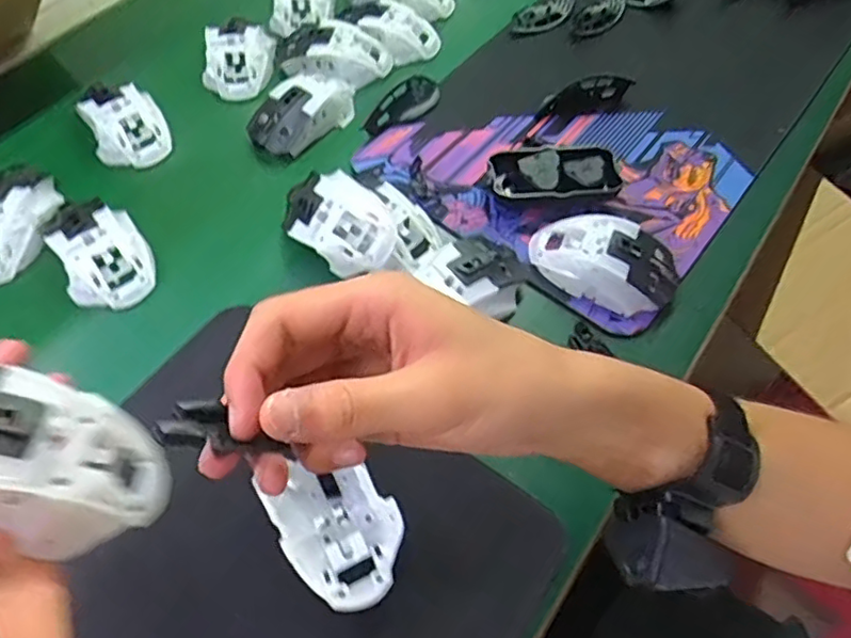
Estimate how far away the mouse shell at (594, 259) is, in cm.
51.3
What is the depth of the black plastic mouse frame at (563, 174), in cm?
55.9
